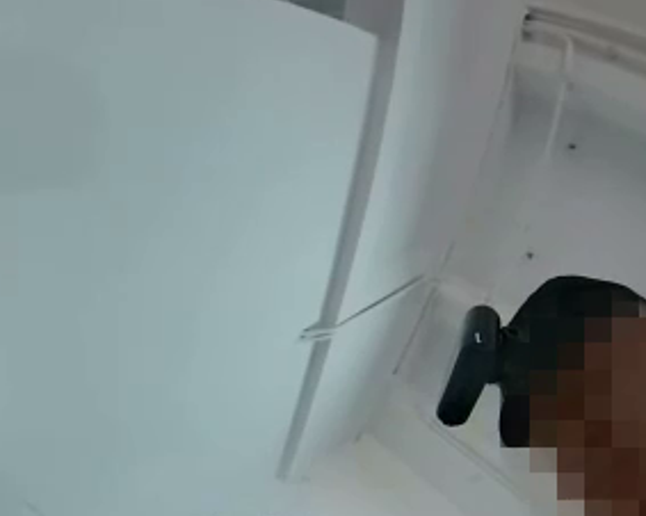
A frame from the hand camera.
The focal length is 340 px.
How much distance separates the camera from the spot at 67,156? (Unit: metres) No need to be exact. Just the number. 0.50
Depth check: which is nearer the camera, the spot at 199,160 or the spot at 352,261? spot at 199,160
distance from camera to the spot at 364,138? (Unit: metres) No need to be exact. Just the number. 1.18
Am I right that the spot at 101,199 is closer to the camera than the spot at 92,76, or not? No.
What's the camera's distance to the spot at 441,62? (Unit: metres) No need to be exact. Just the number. 1.31
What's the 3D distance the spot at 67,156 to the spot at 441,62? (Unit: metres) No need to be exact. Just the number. 1.32
